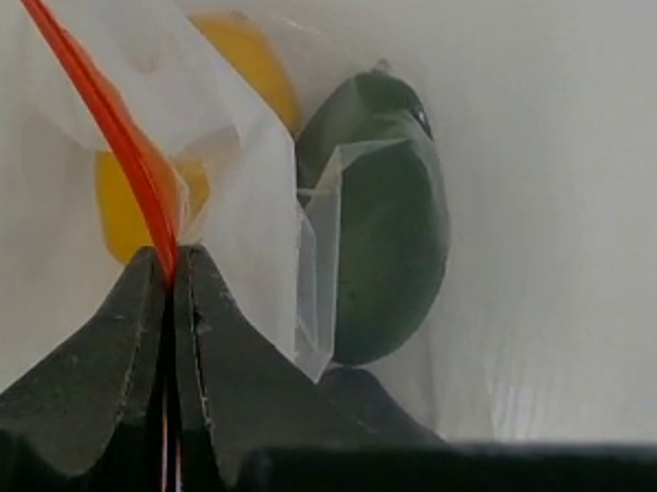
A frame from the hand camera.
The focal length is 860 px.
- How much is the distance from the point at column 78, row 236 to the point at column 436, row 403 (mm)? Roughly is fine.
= 143
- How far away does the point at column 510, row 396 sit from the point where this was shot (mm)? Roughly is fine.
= 322
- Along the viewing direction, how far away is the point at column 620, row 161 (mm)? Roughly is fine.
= 338
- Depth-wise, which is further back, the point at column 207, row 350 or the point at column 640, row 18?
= point at column 640, row 18
